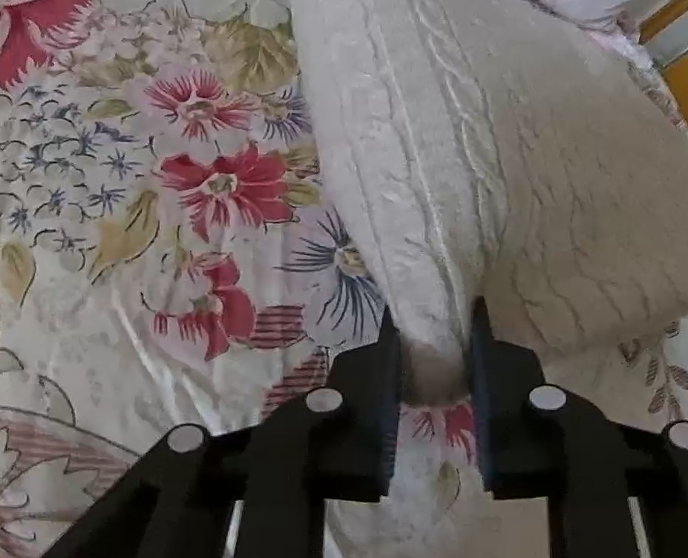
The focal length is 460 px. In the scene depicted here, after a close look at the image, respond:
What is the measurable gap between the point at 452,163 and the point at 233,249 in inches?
2.81

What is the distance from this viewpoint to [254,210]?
0.15m

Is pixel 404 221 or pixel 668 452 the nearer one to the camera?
pixel 668 452

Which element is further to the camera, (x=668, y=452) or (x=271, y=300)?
(x=271, y=300)

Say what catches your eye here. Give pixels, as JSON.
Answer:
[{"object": "floral bedspread", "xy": [38, 134]}, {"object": "cream cable-knit garment", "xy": [462, 134]}]

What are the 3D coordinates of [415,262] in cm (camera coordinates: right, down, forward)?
(1.8, -0.4, 11.5)

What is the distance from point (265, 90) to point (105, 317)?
0.11 metres

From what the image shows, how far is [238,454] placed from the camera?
7.9 cm

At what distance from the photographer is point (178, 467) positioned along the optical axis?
2.72 inches

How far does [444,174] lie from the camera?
12.2cm

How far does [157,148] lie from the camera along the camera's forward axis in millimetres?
136

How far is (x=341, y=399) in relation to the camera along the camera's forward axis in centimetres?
8.4

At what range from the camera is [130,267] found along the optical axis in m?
0.12

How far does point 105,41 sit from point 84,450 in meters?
0.13

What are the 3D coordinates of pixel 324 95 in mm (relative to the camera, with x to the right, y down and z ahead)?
(-7, -56, 133)

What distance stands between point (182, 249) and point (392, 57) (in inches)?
3.39

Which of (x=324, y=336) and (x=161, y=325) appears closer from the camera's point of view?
(x=161, y=325)

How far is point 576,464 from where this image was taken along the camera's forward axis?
0.06 m
